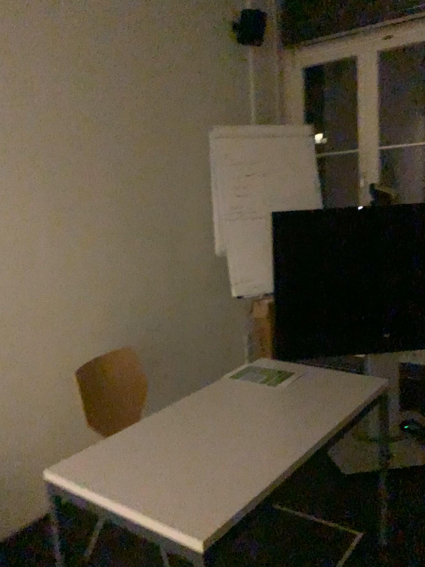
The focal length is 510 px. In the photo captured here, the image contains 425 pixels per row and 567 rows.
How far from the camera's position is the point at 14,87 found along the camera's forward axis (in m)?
2.25

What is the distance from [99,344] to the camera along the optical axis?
2.76 metres

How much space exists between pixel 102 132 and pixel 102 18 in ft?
1.94

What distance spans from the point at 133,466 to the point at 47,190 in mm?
1477

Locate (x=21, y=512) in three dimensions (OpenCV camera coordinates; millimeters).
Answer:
(-891, 1064, 2393)

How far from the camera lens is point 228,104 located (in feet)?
12.1

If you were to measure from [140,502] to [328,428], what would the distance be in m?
0.65

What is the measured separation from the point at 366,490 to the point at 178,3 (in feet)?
9.82

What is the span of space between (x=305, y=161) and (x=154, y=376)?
5.56 ft

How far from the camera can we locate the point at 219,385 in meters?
2.11

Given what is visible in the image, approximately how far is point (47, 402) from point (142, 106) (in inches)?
67.5

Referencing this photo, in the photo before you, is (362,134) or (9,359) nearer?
(9,359)

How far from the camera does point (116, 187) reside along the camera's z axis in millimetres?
2807

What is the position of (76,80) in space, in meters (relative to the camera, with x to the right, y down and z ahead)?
(-0.68, -1.02, 2.53)

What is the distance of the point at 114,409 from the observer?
2237mm

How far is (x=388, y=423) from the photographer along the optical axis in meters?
3.04

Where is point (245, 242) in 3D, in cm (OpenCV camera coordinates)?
(20, -25, 315)

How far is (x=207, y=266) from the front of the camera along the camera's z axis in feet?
11.7

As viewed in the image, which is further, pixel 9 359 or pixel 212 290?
pixel 212 290

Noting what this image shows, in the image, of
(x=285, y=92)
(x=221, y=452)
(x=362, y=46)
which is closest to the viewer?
(x=221, y=452)

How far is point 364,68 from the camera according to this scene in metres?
3.94

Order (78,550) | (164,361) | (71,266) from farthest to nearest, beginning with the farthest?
1. (164,361)
2. (71,266)
3. (78,550)

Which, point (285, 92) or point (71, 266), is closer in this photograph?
point (71, 266)
